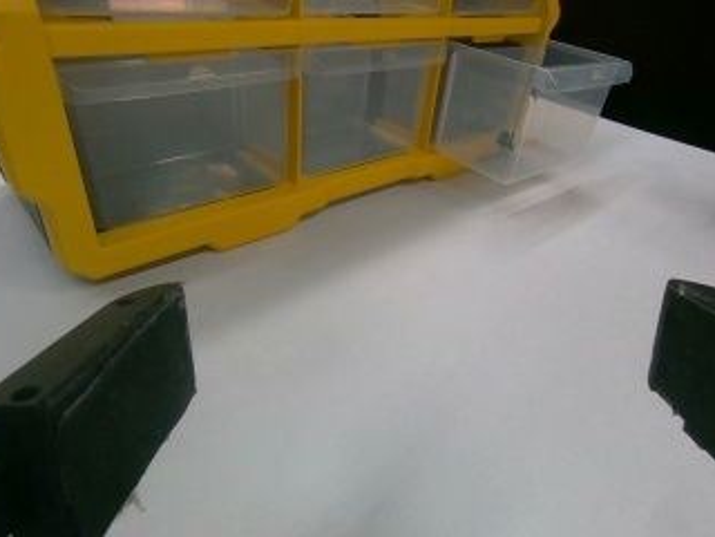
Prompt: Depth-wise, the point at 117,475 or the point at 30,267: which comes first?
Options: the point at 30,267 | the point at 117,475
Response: the point at 117,475

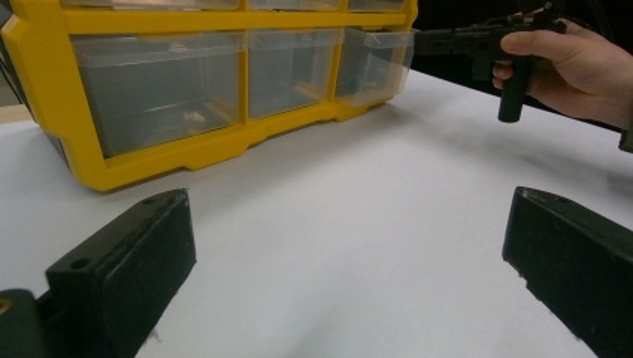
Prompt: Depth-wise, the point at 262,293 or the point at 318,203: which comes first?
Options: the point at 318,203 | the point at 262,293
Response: the point at 262,293

